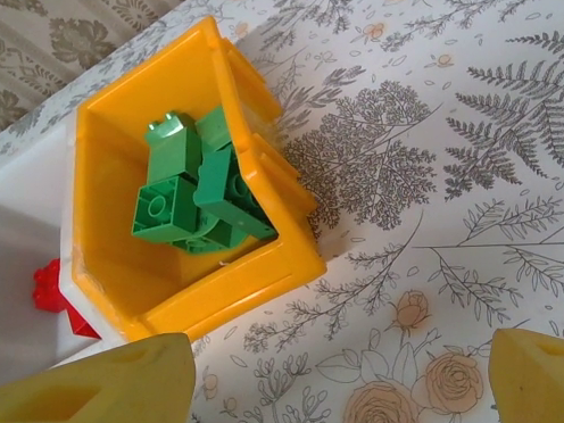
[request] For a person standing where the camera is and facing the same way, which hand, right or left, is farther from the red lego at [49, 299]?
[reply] right
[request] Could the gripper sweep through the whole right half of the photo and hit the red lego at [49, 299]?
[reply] no
